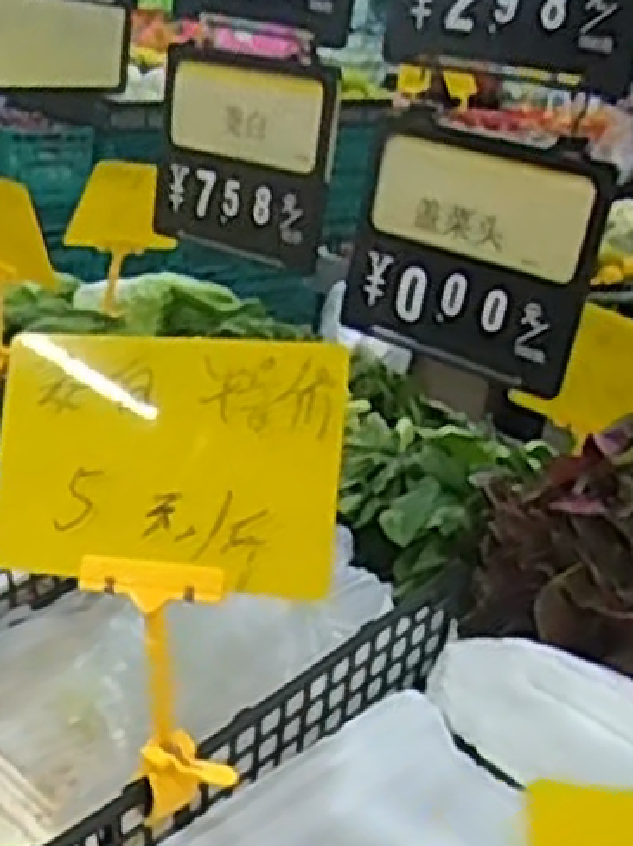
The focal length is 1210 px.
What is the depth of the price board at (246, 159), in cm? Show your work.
Opposite edges: (258, 56), (229, 251)
Real size: about 19.9 cm
Size in pixels = sqrt((258 - 229)^2 + (251 - 56)^2) = 197 px
Distance = focal length * real size / size in pixels = 1210 * 19.9 / 197 = 122.2 cm
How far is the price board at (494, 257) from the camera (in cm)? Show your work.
Opposite edges: (509, 141), (451, 363)
Real size: about 19.7 cm
Size in pixels = sqrt((509 - 451)^2 + (363 - 141)^2) = 229 px
Distance = focal length * real size / size in pixels = 1210 * 19.7 / 229 = 104.1 cm
